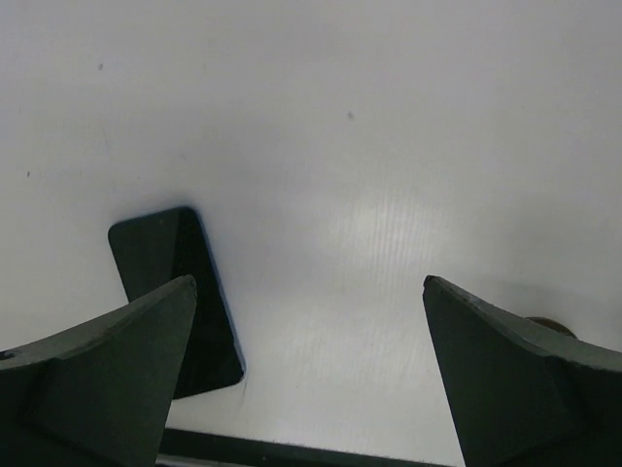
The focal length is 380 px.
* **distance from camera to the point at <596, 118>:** 29.6 cm
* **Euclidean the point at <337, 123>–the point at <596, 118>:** 20.4 cm
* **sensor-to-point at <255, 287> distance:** 30.0 cm
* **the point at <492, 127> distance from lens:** 29.4 cm
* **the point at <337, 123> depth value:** 28.9 cm
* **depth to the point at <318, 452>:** 32.0 cm
